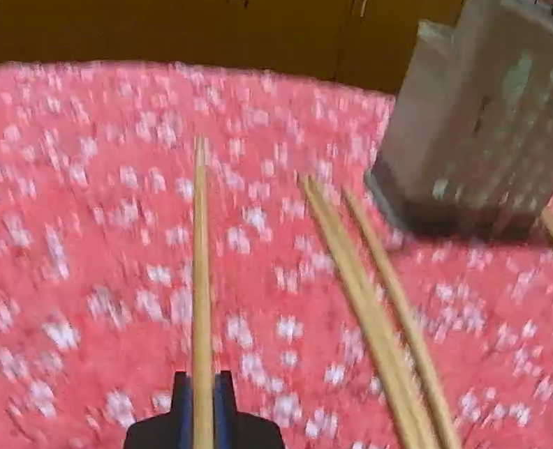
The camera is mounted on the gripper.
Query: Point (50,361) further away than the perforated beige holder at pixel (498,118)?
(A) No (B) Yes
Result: (A)
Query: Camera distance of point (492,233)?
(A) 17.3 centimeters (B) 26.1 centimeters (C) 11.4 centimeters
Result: (B)
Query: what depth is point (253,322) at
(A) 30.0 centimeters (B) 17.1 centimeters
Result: (B)
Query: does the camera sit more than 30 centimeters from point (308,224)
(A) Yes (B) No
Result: (B)
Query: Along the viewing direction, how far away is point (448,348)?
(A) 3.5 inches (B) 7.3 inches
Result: (B)
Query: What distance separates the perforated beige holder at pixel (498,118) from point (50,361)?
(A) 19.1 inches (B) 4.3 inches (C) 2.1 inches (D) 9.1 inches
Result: (D)
